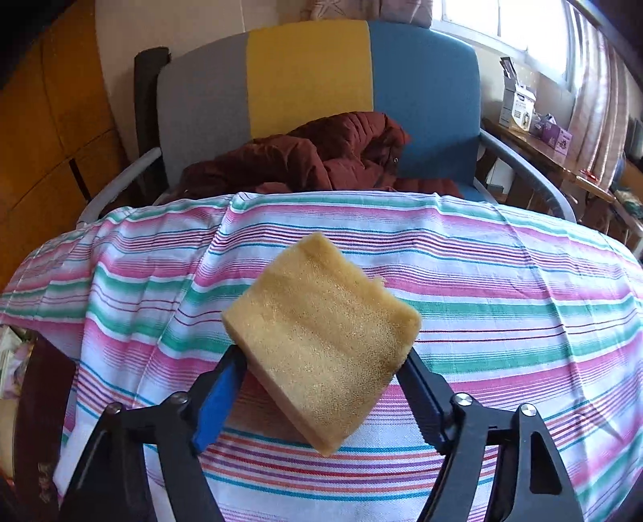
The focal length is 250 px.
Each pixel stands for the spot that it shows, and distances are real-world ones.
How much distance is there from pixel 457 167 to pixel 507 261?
655 millimetres

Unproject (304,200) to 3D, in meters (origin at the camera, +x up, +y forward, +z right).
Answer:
(0.091, 0.265, -0.017)

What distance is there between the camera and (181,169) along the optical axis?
0.742m

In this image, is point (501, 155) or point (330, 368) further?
point (501, 155)

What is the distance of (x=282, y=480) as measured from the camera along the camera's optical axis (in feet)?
0.322

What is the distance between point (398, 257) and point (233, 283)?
5.28 inches

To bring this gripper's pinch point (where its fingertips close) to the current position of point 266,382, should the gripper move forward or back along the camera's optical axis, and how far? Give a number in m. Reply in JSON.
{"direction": "back", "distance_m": 0.030}

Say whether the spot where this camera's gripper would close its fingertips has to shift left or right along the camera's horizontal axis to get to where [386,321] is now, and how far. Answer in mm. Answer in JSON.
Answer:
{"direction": "right", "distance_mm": 28}

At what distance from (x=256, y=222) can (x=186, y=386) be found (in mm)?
167

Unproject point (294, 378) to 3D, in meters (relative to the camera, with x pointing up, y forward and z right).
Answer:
(-0.039, 0.094, -0.010)

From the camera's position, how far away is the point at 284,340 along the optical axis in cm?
10.1

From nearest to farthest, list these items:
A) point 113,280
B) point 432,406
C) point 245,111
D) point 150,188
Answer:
point 432,406 < point 113,280 < point 245,111 < point 150,188

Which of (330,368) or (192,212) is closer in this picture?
(330,368)

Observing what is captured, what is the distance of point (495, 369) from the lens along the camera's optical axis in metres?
0.132

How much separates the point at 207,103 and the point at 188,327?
31.26 inches

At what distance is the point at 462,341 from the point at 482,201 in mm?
717

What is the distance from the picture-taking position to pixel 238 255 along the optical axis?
0.209m

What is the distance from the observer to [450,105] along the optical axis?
1.773 feet

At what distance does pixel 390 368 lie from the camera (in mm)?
97

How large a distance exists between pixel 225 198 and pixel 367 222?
0.178 metres

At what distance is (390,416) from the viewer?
121 millimetres

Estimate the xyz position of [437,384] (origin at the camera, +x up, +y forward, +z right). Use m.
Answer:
(-0.038, 0.079, 0.044)

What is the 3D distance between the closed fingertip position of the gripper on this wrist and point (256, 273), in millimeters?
92

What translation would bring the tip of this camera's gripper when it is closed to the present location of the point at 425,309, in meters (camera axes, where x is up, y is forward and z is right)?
(0.017, 0.037, 0.074)

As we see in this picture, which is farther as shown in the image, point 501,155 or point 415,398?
point 501,155

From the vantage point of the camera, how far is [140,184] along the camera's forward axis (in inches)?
30.59

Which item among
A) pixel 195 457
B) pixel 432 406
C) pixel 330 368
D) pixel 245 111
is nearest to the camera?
pixel 195 457
